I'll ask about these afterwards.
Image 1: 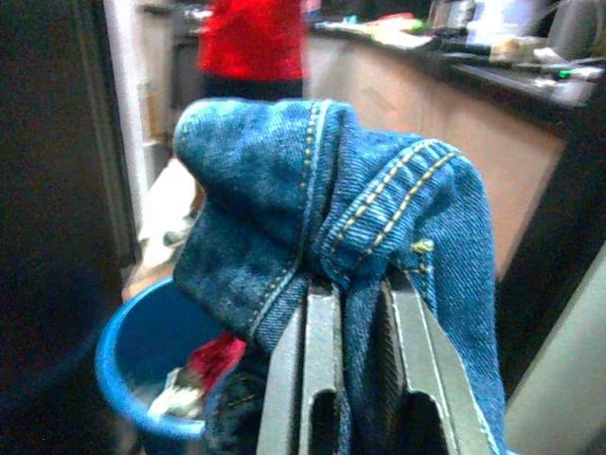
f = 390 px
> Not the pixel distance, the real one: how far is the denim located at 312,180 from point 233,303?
42 mm
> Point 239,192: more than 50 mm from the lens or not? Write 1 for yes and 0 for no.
1
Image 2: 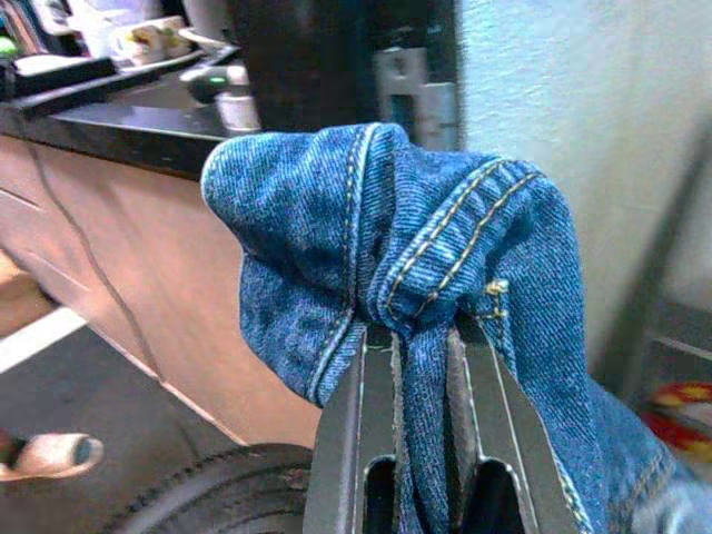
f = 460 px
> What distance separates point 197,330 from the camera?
758 mm
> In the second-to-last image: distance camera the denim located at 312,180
97 mm
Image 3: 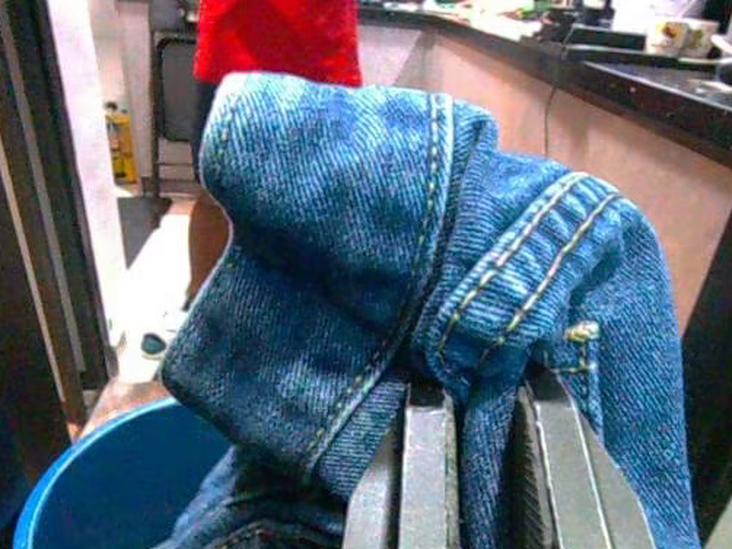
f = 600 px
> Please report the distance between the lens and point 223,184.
97 mm
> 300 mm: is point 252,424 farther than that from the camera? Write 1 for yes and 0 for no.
0
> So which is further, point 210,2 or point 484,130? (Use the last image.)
Point 210,2
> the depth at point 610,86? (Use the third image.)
1002 mm
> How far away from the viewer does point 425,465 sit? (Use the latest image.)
75 mm
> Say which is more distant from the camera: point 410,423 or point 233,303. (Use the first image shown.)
Point 233,303
